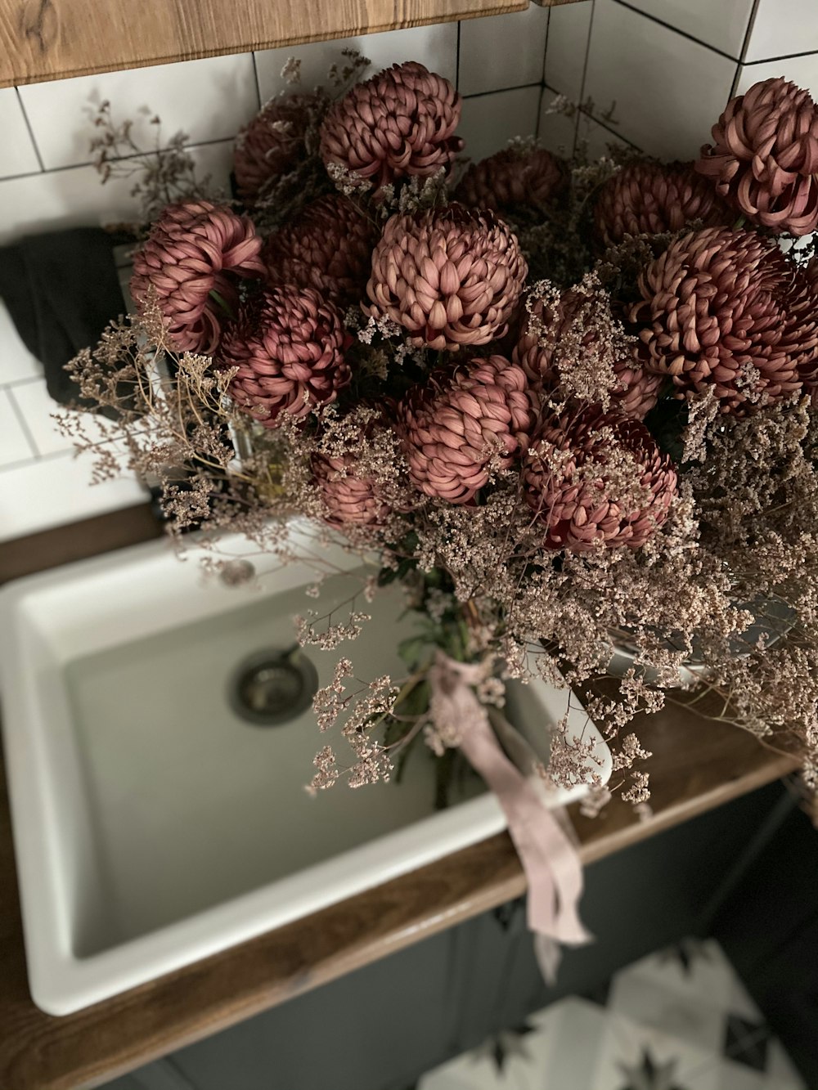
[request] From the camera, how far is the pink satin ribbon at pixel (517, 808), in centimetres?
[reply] Around 96.6 centimetres.
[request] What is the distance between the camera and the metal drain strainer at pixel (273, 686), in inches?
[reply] Around 47.4 inches.
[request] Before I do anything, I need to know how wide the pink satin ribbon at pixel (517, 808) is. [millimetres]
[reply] Around 35 millimetres.
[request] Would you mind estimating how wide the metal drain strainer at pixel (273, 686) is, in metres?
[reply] Around 0.100 metres.
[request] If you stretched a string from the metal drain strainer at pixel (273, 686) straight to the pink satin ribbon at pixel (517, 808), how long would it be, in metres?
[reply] Around 0.351 metres.
